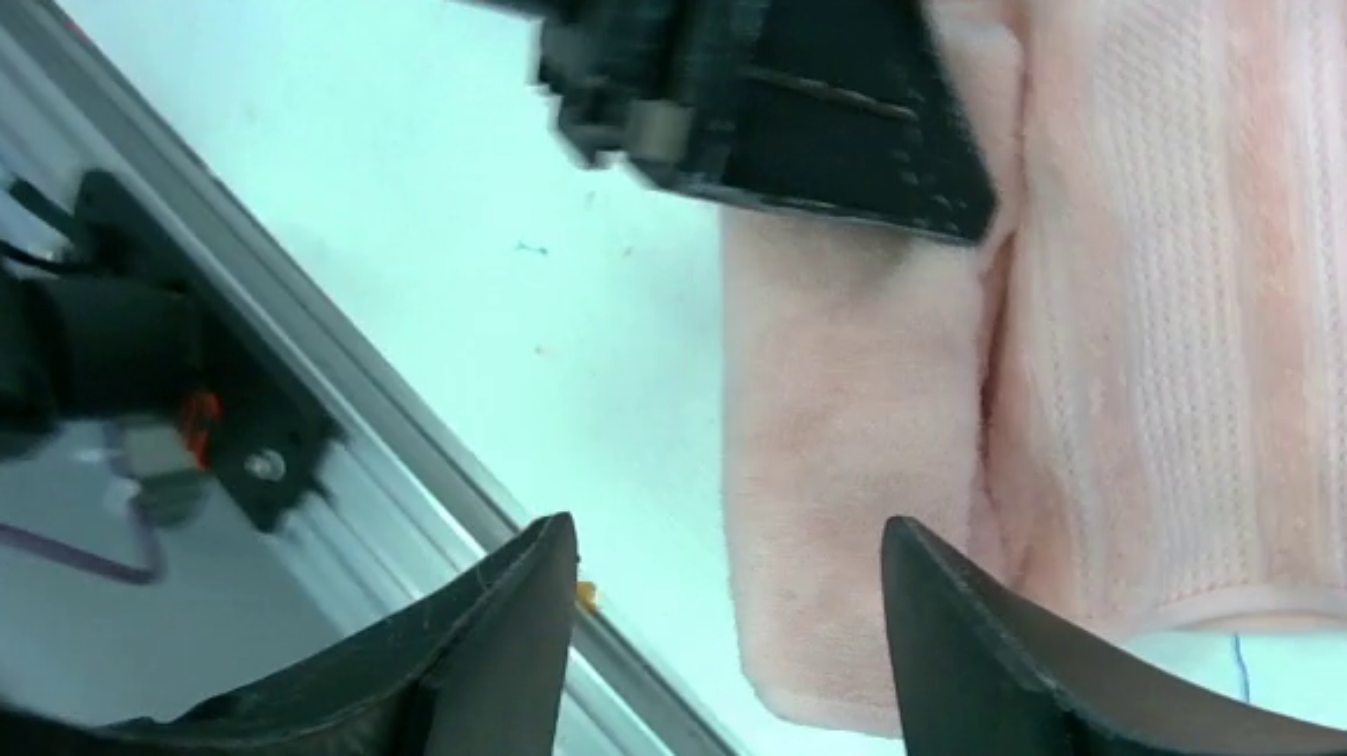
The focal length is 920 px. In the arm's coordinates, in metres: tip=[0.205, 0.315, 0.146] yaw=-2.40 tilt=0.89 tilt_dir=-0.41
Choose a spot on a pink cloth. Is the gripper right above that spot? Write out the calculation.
Pink cloth: pixel (1231, 275)
Going straight down, the gripper lands at: (886, 473)
Offset right in the picture ≈ 0.075 m
Offset up in the picture ≈ 0.049 m
Picture right, in the arm's axes = (cos(yaw), sin(yaw)) = (cos(-2.40), sin(-2.40)) = (-0.737, -0.675)
Picture up, in the arm's axes = (-sin(yaw), cos(yaw)) = (0.675, -0.737)
Move = offset right × picture right + offset up × picture up = 0.075 × (-0.737, -0.675) + 0.049 × (0.675, -0.737) = (-0.022, -0.087) m
Target = tip + move = (0.205, 0.315) + (-0.022, -0.087) = (0.183, 0.228) m
Distance to move = √((-0.022)² + (-0.087)²) = 0.090 m
Lined up (within 0.02 m)? 0.090 ≥ 0.02, so no
